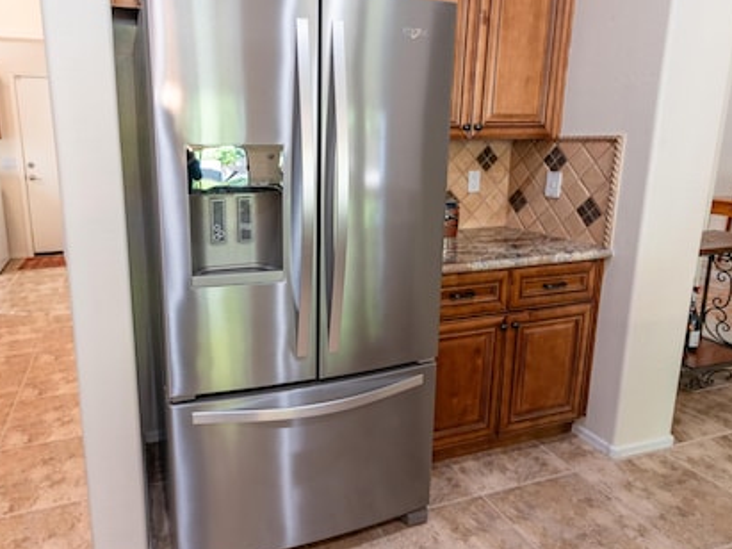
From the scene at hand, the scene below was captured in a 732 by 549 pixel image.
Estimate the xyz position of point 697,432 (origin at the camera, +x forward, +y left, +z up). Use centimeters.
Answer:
(275, -155, -74)

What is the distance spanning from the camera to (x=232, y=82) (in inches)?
48.0

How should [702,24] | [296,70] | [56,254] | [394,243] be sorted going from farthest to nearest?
[56,254] > [702,24] > [394,243] > [296,70]

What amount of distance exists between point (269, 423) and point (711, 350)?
2.88 m

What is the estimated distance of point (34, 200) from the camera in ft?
17.0

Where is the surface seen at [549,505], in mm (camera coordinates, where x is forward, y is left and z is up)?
(2138, -679, -878)

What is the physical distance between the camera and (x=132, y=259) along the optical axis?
189 centimetres

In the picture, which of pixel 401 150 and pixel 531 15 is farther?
pixel 531 15

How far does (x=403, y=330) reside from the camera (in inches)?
66.4

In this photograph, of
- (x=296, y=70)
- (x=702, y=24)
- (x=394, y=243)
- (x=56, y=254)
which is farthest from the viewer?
(x=56, y=254)

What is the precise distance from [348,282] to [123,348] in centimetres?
68

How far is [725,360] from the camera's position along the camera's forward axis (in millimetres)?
3144

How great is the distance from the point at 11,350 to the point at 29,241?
9.25 ft

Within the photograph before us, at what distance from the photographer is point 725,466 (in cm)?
250

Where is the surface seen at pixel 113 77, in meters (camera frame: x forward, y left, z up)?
(1.20, 0.67, 0.52)

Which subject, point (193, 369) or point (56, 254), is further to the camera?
point (56, 254)

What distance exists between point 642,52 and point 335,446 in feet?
6.17

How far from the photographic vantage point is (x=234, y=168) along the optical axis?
130cm

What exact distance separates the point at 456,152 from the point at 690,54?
37.4 inches

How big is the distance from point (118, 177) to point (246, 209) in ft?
1.20

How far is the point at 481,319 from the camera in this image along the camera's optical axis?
7.00 feet

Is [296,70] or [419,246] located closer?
[296,70]

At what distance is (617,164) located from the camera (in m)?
2.23
